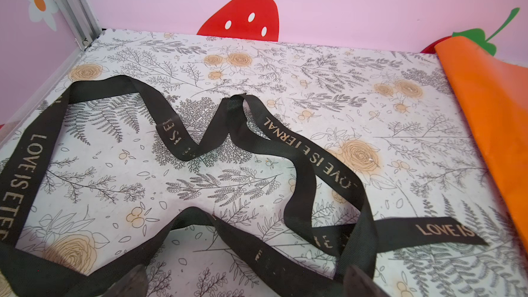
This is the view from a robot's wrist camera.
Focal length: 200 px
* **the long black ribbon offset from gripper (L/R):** Left: 13.0 centimetres.
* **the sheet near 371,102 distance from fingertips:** 27.7 centimetres.
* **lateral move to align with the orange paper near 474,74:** Right: 32.3 centimetres.
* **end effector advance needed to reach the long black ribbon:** 2.4 centimetres.
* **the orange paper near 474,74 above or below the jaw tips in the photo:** Above.
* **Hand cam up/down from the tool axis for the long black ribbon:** Down.
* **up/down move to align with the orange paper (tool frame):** Up: 6.5 centimetres.
